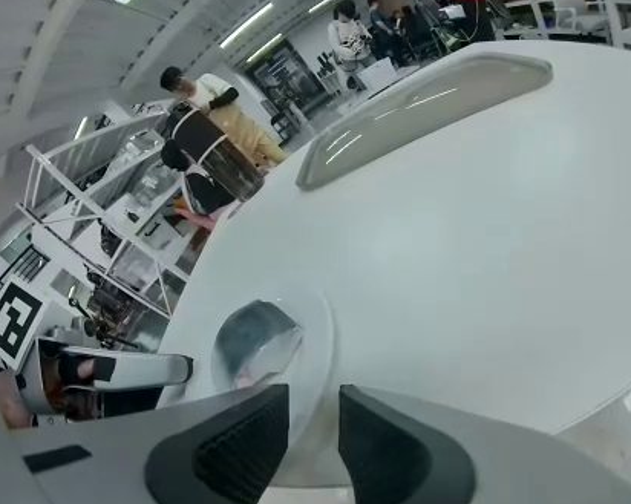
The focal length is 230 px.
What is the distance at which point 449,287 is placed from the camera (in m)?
0.115

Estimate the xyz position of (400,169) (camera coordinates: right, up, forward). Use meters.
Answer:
(0.083, 0.082, 0.216)

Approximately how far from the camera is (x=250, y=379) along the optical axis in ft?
0.411

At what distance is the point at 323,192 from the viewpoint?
0.947 ft

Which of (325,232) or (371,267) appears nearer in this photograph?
(371,267)

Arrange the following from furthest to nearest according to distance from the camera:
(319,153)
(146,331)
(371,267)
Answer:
(146,331), (319,153), (371,267)

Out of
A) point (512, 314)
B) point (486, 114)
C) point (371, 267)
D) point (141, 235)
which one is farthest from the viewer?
point (141, 235)

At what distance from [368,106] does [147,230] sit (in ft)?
6.004

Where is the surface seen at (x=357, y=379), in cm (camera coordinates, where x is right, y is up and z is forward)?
(2.3, -6.8, 11.2)

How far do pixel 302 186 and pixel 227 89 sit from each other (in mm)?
1965

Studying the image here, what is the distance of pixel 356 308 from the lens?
0.144m

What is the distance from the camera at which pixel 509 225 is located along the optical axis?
0.368 ft

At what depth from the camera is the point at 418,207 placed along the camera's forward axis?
0.169 metres

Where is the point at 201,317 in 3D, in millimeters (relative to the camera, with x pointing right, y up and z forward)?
(-153, -86, 281)

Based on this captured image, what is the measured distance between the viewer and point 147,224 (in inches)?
62.82

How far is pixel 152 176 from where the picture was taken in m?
1.955

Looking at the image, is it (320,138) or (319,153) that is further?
(320,138)

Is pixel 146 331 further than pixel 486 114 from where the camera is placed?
Yes

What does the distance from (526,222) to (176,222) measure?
228.2cm

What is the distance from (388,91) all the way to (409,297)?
51.9cm

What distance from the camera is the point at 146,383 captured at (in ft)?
0.453

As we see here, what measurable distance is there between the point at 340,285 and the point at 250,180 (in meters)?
0.433

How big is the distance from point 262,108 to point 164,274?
17.401ft
